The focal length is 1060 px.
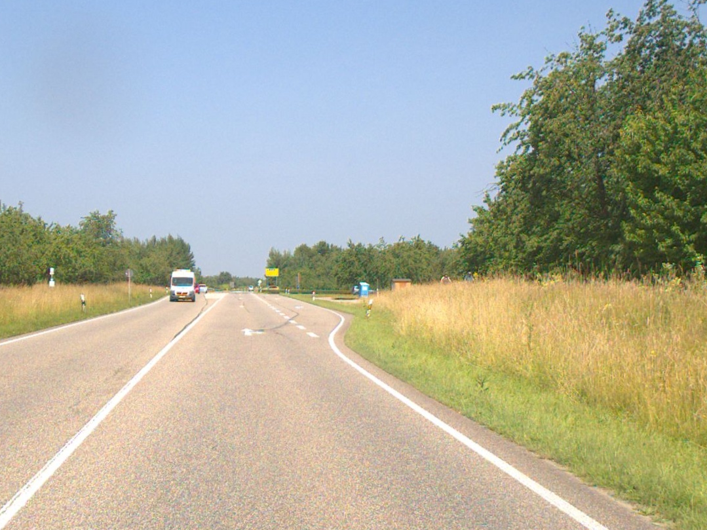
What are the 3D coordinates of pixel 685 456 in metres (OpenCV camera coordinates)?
(2.91, 1.61, 9.59)

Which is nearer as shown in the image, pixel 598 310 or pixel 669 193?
pixel 598 310

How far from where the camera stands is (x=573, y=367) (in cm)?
1647

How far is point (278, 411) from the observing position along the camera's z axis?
42.0 feet

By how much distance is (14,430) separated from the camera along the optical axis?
10.8m

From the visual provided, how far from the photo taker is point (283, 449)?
996 cm

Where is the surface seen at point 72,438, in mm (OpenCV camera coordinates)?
(-2778, 1639, 10239)

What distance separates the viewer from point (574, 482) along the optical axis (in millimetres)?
8621

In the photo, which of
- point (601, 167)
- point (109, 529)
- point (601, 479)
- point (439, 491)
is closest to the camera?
point (109, 529)

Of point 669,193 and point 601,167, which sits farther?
point 601,167

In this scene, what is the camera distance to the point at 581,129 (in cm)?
4913

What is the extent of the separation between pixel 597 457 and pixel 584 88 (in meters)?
38.3

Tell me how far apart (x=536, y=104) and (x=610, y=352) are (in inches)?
1196

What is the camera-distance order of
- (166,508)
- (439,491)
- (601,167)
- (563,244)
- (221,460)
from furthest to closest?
(563,244) > (601,167) > (221,460) > (439,491) > (166,508)

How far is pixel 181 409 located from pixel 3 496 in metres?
5.39

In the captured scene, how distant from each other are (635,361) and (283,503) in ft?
28.2

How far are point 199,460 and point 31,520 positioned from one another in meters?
2.67

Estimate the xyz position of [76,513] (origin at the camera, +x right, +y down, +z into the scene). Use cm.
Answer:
(-186, 160, 698)

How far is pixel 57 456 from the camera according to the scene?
912cm

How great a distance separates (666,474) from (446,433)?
11.4ft

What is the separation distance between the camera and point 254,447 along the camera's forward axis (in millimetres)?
9960

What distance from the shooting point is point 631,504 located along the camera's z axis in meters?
7.85

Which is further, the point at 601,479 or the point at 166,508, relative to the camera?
the point at 601,479
